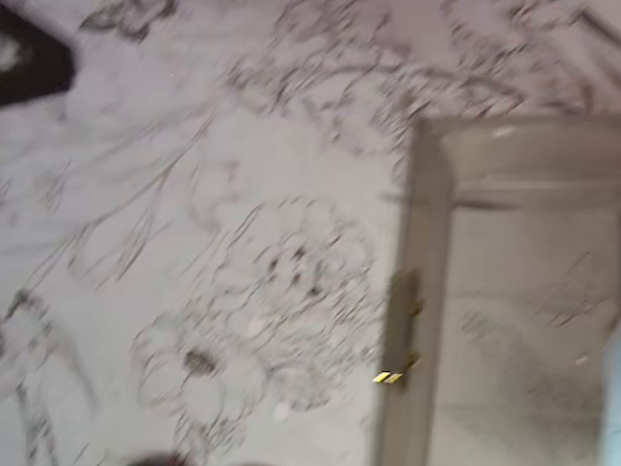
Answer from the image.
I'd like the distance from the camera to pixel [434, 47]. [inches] 18.9 inches from the camera.
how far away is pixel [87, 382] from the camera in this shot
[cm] 49.3 centimeters from the camera.
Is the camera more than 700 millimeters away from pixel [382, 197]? No
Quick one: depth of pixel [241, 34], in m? 0.545 meters or so.
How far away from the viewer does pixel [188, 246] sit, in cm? It's 50.0 centimeters away.
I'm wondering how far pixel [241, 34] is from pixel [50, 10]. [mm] Just about 170 millimeters.
